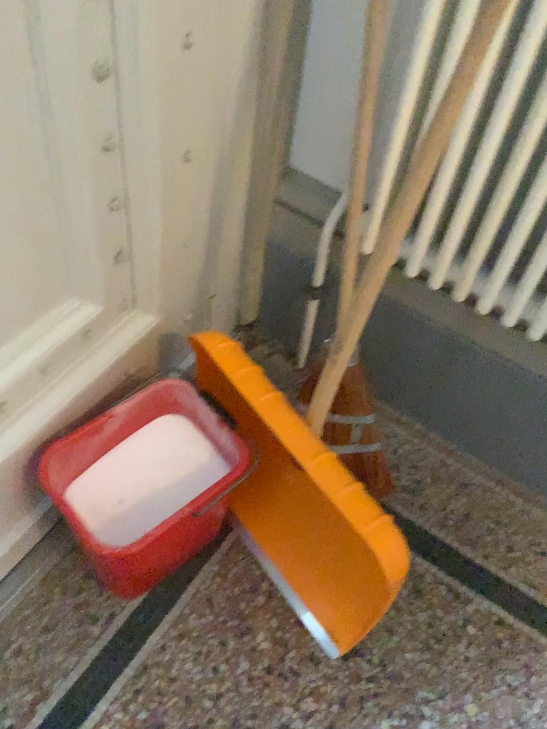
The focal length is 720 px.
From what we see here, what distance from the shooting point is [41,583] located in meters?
1.30

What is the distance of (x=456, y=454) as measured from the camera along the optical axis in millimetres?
1555

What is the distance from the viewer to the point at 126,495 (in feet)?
4.16

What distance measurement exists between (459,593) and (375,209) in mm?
745

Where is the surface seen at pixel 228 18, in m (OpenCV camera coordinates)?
(-0.07, -0.51, 1.05)

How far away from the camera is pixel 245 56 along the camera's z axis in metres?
1.14

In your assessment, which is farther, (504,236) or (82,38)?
(504,236)

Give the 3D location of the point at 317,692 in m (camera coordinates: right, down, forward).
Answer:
(0.07, 0.55, 1.23)

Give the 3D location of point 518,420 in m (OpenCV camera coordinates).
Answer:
(0.48, 0.11, 1.43)

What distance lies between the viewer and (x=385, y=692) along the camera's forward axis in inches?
48.8

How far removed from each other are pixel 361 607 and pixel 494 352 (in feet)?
1.71

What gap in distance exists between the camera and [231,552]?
1.38 m

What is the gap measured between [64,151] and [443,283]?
0.72 metres

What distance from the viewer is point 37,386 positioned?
1128 millimetres

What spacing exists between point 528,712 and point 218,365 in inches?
31.2

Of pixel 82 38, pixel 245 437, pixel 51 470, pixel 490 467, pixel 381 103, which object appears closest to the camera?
pixel 82 38

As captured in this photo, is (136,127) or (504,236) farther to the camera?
(504,236)

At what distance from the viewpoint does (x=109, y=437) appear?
1243 mm

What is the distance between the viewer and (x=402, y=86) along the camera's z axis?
1.06 m

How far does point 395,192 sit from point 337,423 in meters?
0.48

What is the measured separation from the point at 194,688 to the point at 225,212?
0.84m

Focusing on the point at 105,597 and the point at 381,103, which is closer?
the point at 381,103

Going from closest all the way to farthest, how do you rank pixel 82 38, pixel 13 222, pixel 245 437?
1. pixel 82 38
2. pixel 13 222
3. pixel 245 437
